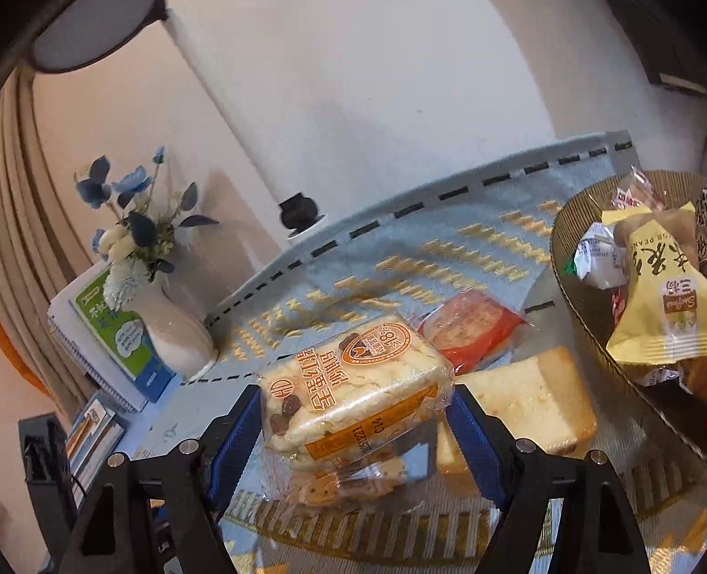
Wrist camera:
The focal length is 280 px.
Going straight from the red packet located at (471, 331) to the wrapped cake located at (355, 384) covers 0.101 m.
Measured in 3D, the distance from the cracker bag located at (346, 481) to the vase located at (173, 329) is 0.347 m.
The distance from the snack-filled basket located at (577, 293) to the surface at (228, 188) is 0.380 m.
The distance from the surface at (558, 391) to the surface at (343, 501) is 0.123 m.
